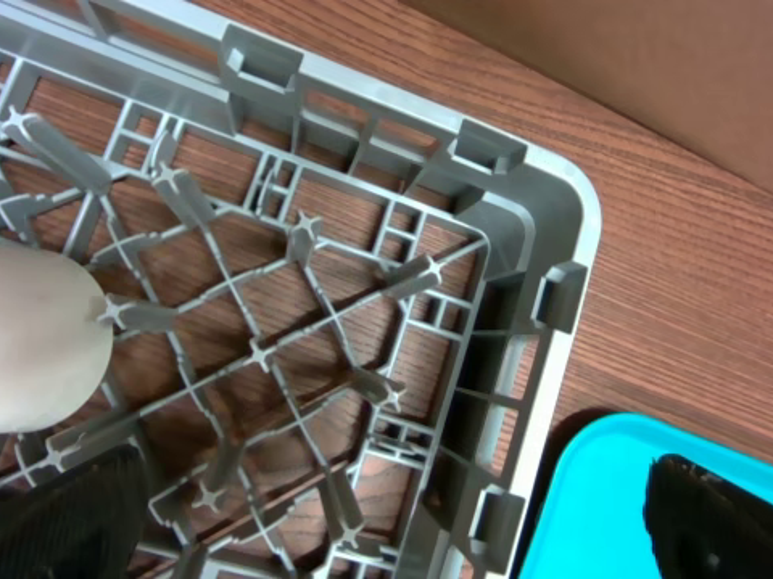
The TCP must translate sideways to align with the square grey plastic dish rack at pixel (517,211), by 5.8 cm to the right.
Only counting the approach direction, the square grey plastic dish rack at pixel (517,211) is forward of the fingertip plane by 17.5 cm.
